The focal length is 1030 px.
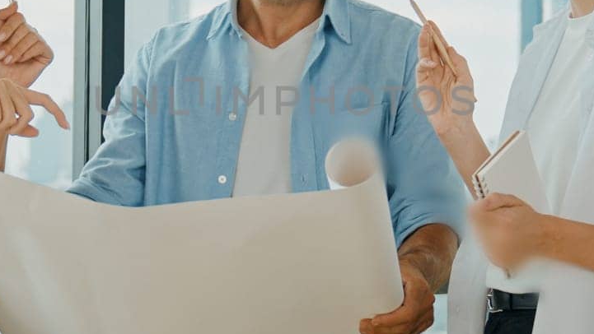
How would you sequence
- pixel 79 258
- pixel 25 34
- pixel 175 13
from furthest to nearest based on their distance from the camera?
pixel 175 13 > pixel 25 34 > pixel 79 258

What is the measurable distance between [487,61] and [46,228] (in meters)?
1.42

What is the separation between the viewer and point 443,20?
2.30m

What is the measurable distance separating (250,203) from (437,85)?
0.43 metres

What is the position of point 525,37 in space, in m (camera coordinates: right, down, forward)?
(0.53, -0.30, 2.40)

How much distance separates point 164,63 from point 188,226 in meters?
0.59

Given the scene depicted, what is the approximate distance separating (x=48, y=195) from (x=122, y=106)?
58 centimetres

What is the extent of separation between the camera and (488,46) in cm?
234

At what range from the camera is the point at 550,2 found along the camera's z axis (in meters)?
2.42

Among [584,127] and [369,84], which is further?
[369,84]

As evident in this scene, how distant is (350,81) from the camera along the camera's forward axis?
1560 mm

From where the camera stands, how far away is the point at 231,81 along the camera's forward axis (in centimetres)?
159

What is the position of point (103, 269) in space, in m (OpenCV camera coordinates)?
(-0.22, 0.11, 1.15)

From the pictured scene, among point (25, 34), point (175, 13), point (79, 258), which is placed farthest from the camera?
point (175, 13)

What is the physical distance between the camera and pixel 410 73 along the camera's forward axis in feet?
5.13

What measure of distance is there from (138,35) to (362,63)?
0.63 m

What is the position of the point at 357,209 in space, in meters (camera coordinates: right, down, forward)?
(0.06, 0.04, 1.09)

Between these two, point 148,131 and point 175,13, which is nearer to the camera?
point 148,131

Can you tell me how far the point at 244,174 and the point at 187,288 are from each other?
41 centimetres

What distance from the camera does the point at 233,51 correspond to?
163 centimetres

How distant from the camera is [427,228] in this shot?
1.48m

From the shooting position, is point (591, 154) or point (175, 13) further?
point (175, 13)

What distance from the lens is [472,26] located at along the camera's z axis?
2.33 metres
